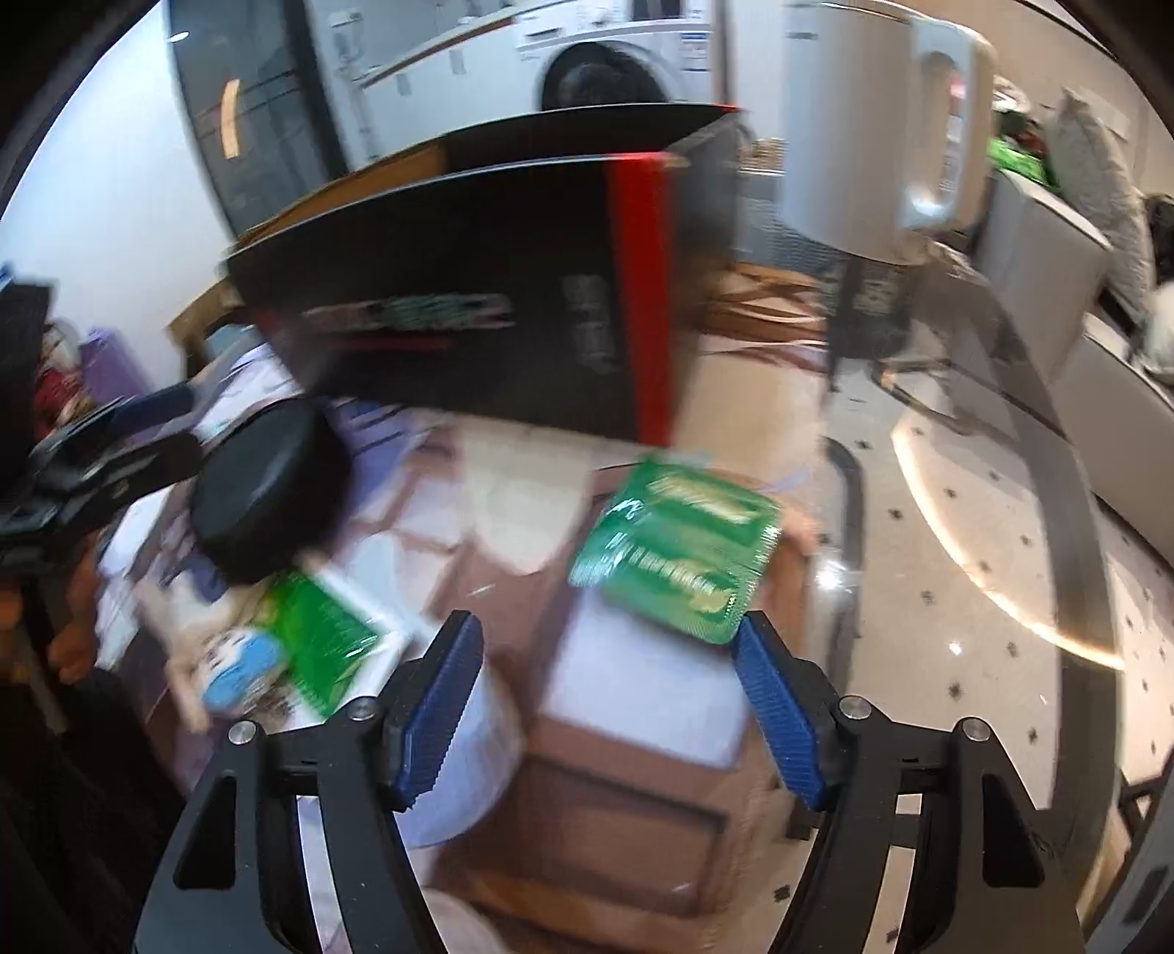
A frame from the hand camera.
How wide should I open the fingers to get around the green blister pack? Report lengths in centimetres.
Approximately 5 centimetres
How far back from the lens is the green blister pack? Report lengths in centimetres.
Approximately 13 centimetres
